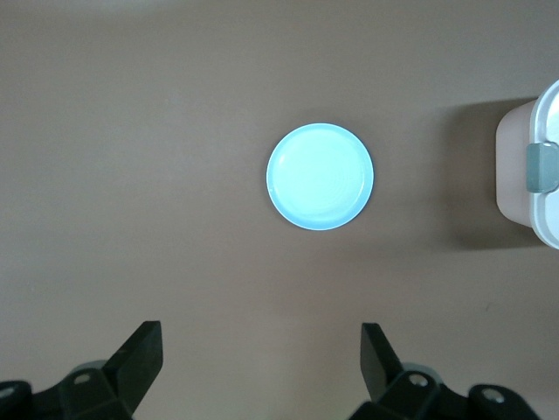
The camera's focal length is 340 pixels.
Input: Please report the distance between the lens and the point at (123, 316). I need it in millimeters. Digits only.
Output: 670
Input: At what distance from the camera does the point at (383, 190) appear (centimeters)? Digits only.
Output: 61.0
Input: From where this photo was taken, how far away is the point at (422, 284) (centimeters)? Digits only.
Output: 62.9
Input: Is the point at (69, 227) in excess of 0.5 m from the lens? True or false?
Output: true
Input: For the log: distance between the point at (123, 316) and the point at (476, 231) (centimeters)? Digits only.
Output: 69.3
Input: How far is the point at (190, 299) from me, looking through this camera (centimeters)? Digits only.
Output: 65.7
